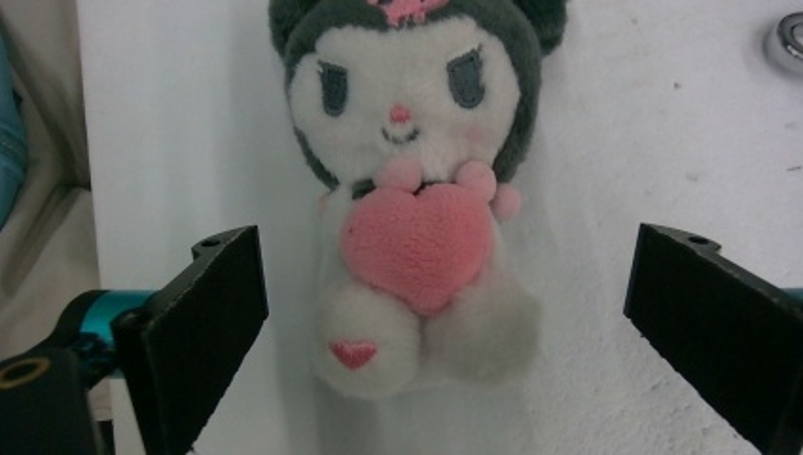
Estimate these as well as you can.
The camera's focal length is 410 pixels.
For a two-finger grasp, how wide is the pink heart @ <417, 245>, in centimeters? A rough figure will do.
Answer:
3 centimeters.
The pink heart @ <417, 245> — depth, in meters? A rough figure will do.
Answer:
0.07 meters.
